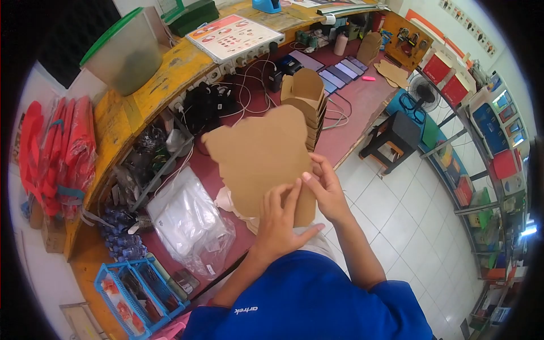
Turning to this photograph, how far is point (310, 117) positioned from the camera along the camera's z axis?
44.4 cm

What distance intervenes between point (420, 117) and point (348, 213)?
2093 millimetres

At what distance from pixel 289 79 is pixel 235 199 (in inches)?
14.02

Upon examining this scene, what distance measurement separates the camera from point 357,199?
1419 mm

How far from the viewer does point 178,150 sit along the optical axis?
686mm

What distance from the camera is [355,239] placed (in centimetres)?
30.8

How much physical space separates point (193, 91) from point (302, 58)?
2.146ft

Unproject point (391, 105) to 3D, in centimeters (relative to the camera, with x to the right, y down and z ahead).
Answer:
(128.7, -82.0, 149.4)

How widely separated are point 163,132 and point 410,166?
2133 mm

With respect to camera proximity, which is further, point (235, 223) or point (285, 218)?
point (235, 223)

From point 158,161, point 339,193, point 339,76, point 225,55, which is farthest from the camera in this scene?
point 339,76

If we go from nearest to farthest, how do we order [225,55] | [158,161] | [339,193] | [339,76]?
[339,193]
[225,55]
[158,161]
[339,76]

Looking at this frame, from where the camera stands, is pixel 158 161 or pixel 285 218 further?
pixel 158 161

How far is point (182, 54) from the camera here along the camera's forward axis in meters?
0.40

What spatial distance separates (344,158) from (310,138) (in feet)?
0.90

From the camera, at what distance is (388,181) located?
1419mm

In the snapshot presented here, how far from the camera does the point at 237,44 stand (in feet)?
1.28

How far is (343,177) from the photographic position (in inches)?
60.01

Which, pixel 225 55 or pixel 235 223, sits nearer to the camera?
pixel 225 55

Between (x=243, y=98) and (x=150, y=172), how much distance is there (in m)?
0.59

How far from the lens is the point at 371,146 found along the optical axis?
1.40m

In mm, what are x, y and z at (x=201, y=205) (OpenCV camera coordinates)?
(-297, 105, 649)

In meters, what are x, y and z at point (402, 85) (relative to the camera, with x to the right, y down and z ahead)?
(0.888, -0.650, 0.839)
